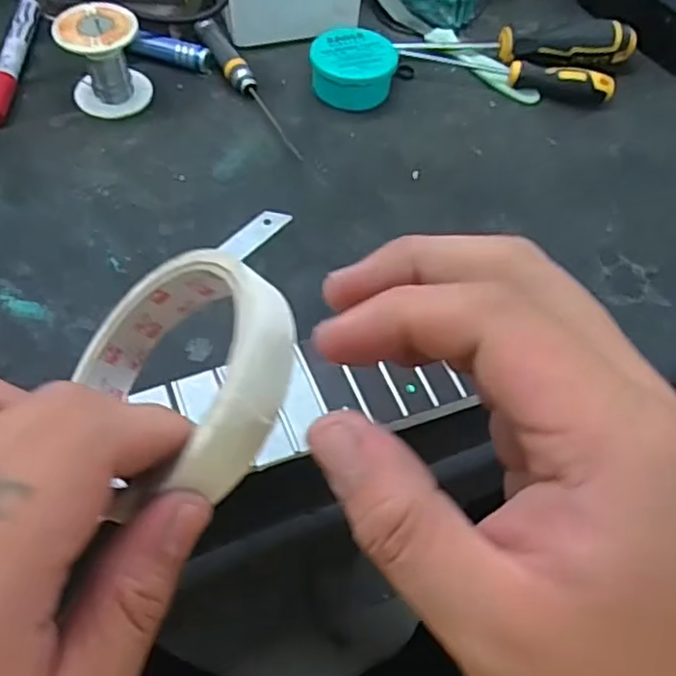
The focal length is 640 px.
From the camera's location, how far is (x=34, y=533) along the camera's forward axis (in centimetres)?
13.8

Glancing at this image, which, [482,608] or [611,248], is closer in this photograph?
[482,608]

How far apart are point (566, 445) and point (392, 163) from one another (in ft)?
1.153

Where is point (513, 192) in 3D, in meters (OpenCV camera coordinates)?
(0.122, -0.101, 0.447)

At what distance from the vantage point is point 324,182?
1.457ft

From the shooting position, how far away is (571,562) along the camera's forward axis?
0.140 m

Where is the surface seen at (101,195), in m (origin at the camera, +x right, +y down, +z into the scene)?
(-0.157, -0.095, 0.428)

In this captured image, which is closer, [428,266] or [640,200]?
[428,266]

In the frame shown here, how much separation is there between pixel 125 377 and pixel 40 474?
0.101 metres

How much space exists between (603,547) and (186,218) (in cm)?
34.0

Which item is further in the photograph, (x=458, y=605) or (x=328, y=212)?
(x=328, y=212)

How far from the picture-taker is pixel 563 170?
46.1cm

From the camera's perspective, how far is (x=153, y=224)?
16.15 inches

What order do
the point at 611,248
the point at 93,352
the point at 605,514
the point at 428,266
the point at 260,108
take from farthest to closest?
the point at 260,108 → the point at 611,248 → the point at 93,352 → the point at 428,266 → the point at 605,514

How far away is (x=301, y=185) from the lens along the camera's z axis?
1.445 feet

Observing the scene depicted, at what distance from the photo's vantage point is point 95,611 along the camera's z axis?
0.511ft

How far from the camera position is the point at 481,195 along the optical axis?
0.446m

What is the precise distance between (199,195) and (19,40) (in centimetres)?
20.9

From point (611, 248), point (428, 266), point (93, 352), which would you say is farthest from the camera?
point (611, 248)

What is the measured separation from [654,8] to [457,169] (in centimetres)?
23.7

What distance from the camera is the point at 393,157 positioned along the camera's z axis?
462 mm

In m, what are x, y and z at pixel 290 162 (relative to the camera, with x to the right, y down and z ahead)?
(-0.033, -0.123, 0.450)

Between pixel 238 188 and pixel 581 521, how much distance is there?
13.65 inches
